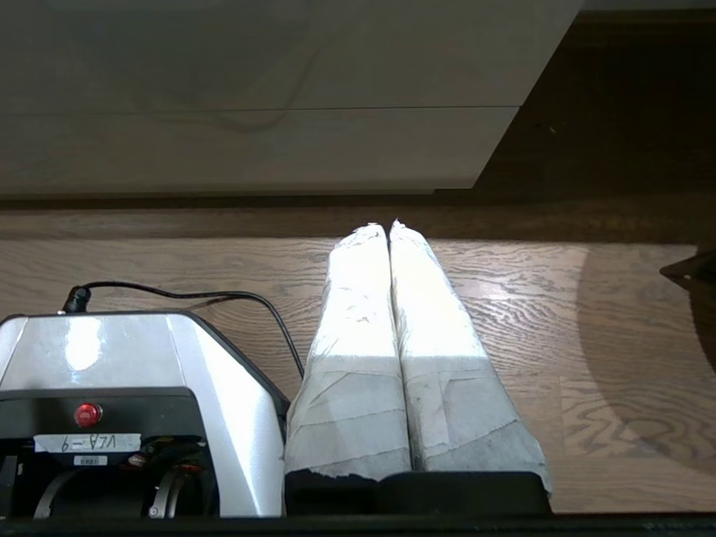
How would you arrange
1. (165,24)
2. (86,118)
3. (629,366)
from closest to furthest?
(165,24) → (86,118) → (629,366)

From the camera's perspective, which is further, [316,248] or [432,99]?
[316,248]

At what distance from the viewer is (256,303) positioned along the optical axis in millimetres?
843

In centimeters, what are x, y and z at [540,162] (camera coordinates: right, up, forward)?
(32.6, 18.9, 87.3)

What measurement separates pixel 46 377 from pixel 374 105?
19.96 inches

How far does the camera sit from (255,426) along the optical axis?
1.865 feet

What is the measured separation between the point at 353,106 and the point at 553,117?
1.705 ft

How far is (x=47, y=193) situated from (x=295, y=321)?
478 mm

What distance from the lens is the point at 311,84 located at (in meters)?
0.489

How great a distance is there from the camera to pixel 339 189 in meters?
0.789

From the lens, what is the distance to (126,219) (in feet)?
2.901

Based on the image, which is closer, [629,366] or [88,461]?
[88,461]

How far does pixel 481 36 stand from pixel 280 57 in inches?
7.10

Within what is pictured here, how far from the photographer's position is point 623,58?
914 mm

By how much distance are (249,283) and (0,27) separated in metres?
0.519

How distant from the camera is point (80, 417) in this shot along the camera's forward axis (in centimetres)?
56.3

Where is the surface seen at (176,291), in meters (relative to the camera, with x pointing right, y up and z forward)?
(-0.325, -0.042, 0.849)

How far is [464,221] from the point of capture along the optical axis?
85.4 cm

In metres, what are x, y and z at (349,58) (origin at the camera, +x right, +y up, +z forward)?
(-0.009, 0.195, 0.447)

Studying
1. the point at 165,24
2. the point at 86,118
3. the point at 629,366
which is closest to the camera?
the point at 165,24

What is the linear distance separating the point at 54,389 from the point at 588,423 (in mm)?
767

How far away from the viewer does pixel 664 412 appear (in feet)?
2.536
